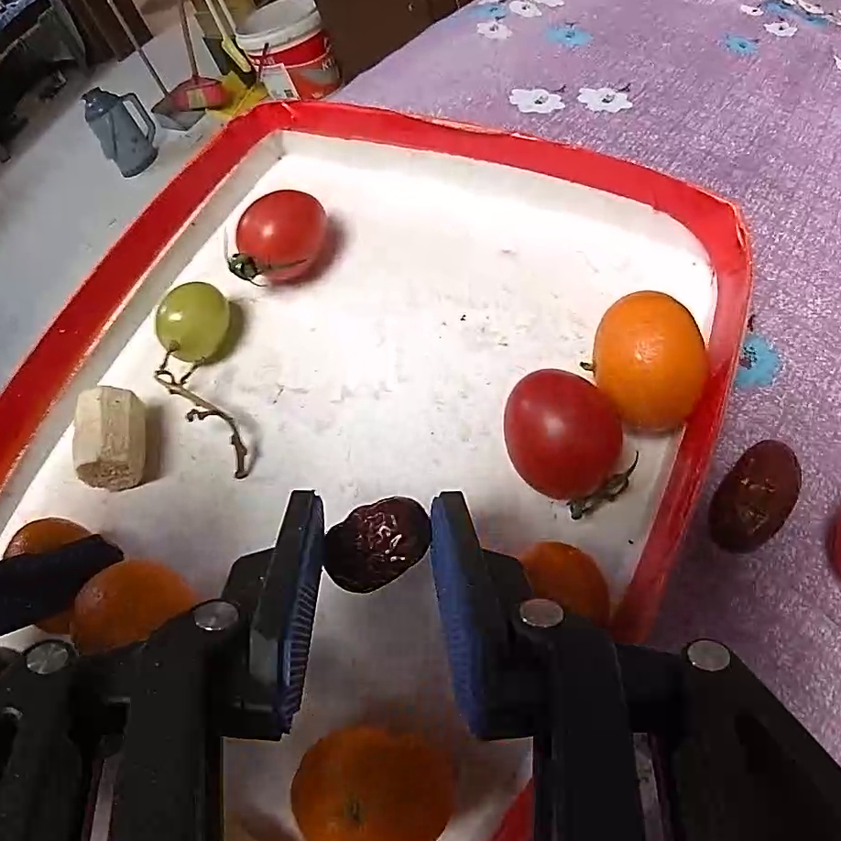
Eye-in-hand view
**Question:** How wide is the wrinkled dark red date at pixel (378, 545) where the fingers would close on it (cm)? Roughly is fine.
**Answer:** 2 cm

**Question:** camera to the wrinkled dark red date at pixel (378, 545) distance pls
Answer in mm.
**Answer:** 121 mm

